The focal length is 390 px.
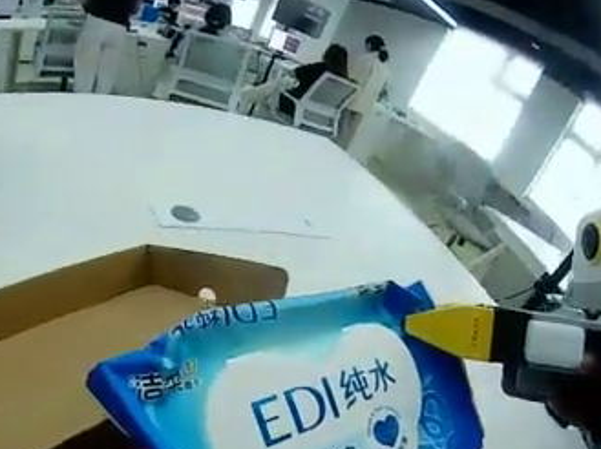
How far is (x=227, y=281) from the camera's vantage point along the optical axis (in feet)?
0.983

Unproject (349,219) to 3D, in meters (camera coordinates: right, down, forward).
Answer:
(0.096, -0.011, 0.754)

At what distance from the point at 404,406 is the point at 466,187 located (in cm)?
322.2

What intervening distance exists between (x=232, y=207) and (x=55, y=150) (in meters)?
0.306

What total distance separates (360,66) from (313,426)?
11.561ft

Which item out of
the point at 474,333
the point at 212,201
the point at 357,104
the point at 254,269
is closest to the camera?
the point at 474,333

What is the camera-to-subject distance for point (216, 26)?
2.408m

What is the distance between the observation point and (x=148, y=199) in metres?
0.504

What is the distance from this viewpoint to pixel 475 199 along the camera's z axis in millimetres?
2946

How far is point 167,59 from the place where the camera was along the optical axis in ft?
8.648

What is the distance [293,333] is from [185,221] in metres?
0.378

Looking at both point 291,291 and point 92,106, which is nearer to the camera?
point 291,291

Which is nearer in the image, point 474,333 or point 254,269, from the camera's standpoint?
point 474,333

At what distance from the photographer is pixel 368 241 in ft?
2.309

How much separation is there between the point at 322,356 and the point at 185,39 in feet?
8.753

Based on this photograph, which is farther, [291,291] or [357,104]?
[357,104]

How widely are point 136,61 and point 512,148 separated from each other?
4.023 meters

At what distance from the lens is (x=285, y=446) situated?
114 millimetres

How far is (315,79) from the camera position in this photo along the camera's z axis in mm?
2840

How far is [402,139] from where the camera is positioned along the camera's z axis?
180.66 inches

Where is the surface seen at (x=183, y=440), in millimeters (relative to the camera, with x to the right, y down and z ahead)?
(-34, 64, 97)

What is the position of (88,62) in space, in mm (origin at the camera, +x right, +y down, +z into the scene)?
(-1330, -1230, 2231)

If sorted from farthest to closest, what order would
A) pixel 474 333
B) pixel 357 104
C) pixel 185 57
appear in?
pixel 357 104, pixel 185 57, pixel 474 333
